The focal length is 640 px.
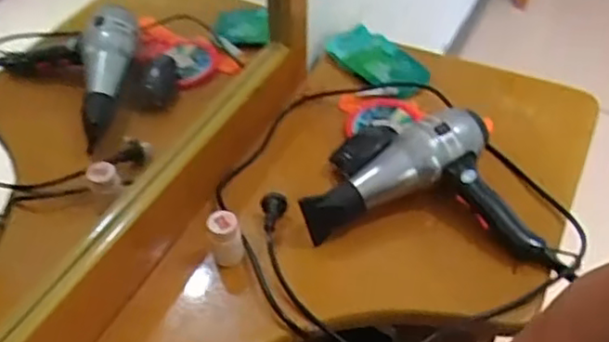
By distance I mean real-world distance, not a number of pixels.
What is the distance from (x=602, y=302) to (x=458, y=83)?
0.579 m

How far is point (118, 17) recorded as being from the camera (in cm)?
95.5

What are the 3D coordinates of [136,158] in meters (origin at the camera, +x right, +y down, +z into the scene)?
(-0.228, -0.017, 0.875)

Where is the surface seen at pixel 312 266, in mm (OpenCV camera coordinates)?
(9, 110, 745)

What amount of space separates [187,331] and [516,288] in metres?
0.370

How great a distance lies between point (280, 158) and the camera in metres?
0.870

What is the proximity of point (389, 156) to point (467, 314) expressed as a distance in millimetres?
209

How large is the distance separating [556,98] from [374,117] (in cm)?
26.4

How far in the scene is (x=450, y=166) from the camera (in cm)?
77.2

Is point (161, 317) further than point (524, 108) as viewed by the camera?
No

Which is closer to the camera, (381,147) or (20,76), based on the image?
(381,147)

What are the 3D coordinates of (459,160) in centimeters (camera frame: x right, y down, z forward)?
(18.6, -1.3, 77.0)

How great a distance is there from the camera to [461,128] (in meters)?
0.795

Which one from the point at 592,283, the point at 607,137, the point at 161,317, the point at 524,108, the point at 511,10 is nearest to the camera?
the point at 592,283

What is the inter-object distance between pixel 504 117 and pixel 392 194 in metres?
0.257

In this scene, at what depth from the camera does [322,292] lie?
28.40 inches

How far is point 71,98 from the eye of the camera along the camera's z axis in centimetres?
92.0

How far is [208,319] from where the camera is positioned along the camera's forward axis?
723 mm

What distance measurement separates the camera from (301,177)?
86.8 cm

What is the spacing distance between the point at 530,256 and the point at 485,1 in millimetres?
1596

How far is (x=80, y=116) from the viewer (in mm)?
894

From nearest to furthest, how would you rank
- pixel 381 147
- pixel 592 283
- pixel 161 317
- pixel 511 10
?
pixel 592 283 → pixel 161 317 → pixel 381 147 → pixel 511 10

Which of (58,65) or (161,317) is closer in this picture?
(161,317)
